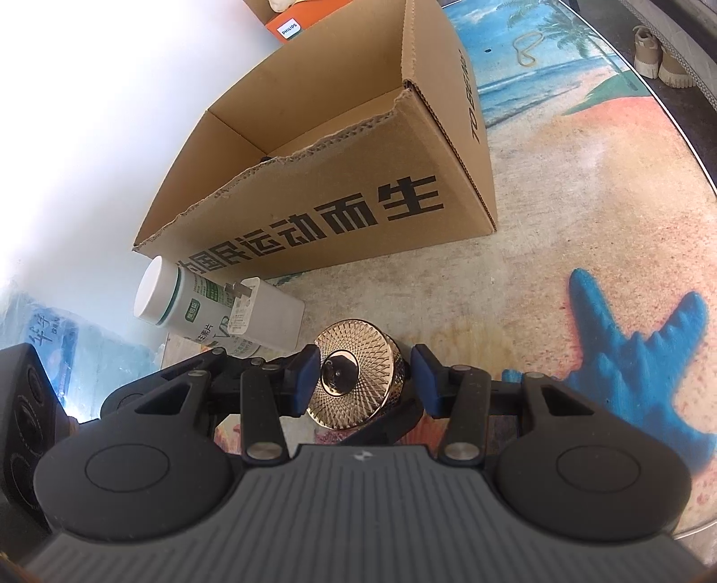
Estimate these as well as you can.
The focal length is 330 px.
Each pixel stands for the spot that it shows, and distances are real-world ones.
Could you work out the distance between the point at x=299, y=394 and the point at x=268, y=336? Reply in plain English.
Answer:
The distance from the point at x=299, y=394 to the point at x=268, y=336 is 5.4 inches.
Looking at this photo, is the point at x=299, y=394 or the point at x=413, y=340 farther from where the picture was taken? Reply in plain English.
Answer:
Between the point at x=299, y=394 and the point at x=413, y=340, the more distant from the lens is the point at x=413, y=340.
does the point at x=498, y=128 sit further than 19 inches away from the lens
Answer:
Nope.
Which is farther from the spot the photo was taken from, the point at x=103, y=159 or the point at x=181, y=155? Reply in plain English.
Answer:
Of the point at x=103, y=159 and the point at x=181, y=155, the camera is farther from the point at x=103, y=159.
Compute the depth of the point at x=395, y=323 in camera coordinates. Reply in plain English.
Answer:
The camera sees the point at x=395, y=323 at a depth of 8.2 inches.
